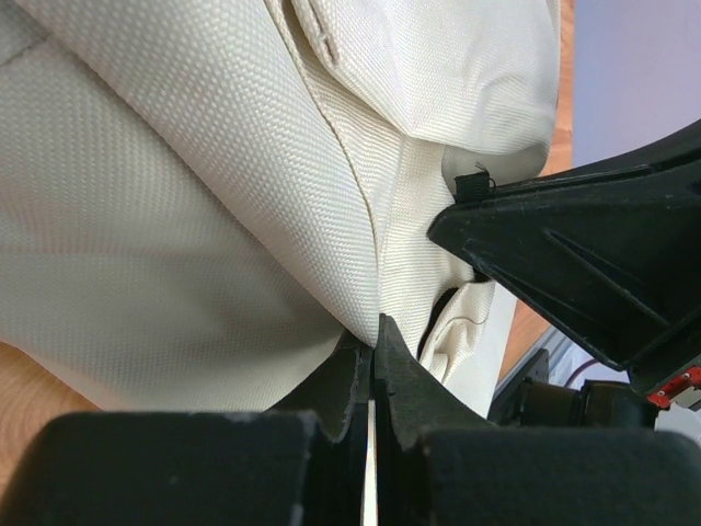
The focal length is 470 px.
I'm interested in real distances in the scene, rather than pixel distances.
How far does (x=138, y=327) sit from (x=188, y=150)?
0.174 feet

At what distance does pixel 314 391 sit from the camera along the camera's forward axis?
0.086 metres

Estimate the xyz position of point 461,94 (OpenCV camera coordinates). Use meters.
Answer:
(0.033, -0.049, 0.137)

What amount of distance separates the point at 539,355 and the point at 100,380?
0.551 m

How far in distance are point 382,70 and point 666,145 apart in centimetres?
10.2

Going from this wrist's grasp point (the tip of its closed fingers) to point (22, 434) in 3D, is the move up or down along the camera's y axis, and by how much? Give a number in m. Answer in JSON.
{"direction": "down", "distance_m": 0.037}

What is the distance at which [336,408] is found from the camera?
7.7 cm

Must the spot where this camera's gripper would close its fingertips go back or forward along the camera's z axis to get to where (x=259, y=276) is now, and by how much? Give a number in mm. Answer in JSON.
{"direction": "back", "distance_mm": 23}

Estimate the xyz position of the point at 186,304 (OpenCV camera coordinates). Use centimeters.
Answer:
(-4.2, 1.1, 12.5)

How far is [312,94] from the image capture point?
10.1 centimetres

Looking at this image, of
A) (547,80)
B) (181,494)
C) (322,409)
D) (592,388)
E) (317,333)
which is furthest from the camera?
(592,388)

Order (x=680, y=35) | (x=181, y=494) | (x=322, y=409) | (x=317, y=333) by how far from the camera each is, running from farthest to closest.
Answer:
(x=680, y=35)
(x=317, y=333)
(x=322, y=409)
(x=181, y=494)

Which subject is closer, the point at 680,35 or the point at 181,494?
the point at 181,494

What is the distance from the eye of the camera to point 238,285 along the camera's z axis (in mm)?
126

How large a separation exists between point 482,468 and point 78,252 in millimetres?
106

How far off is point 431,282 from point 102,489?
0.482ft

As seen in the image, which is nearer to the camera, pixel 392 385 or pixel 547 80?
pixel 392 385

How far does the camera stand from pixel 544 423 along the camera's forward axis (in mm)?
493

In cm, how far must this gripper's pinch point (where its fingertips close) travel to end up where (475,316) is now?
6.3

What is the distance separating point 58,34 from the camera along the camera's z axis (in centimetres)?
8.1

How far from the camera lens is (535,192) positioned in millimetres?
154

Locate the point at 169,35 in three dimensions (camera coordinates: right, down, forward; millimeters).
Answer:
(-30, -38, 81)

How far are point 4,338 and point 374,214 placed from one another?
0.307 ft

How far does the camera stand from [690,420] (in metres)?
0.409

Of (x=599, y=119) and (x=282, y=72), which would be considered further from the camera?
(x=599, y=119)

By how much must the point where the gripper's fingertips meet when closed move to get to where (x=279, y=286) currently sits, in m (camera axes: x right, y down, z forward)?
(-0.026, -0.013, -0.020)

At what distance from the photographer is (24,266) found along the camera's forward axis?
110 mm
